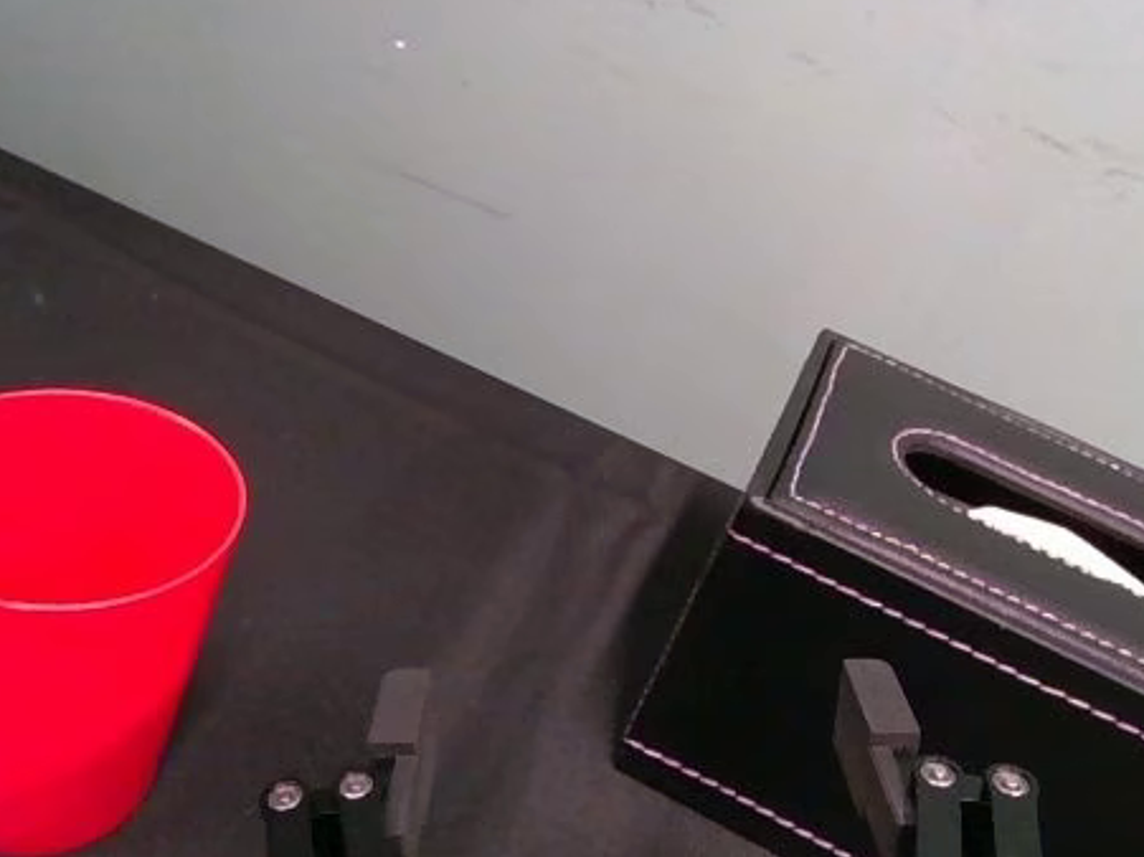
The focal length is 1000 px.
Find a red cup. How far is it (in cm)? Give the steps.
Location: (52, 528)
Opposite edges: (28, 392), (129, 811)
Span in pixels = √((129 - 28)² + (811 - 392)²) = 431 px
True span ≈ 9.1 cm
Distance = focal length · true span / span in pixels = 1000 · 9.1 / 431 = 21.1 cm
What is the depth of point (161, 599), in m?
0.170
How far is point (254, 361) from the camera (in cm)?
38.8
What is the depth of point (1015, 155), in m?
0.602
